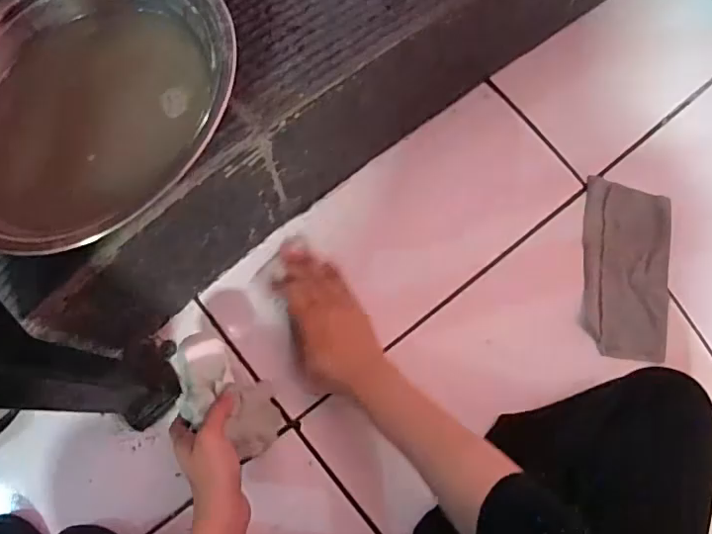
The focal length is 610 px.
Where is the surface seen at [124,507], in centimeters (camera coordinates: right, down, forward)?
(-23.5, 24.0, 55.3)

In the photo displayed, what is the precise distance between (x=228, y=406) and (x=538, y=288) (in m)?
0.325

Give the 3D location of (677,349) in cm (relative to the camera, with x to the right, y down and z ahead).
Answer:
(34.4, 7.7, 58.2)

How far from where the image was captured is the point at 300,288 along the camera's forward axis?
1.875 ft

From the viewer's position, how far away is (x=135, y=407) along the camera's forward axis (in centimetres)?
56.1

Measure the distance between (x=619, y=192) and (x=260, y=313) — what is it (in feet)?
1.328

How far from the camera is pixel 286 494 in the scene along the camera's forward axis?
55.7 centimetres

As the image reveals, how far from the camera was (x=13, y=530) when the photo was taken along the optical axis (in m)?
0.534

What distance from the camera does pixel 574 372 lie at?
575mm

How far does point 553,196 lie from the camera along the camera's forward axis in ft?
2.050

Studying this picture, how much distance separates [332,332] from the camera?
1.748 ft

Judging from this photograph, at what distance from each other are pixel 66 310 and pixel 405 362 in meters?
0.312

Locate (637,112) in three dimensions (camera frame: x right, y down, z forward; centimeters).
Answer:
(33.0, -19.0, 64.9)

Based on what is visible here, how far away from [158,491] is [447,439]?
1.027 feet

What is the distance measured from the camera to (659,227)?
61.2cm

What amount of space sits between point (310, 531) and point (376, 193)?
0.345 metres

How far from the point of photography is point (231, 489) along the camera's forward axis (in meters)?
0.435
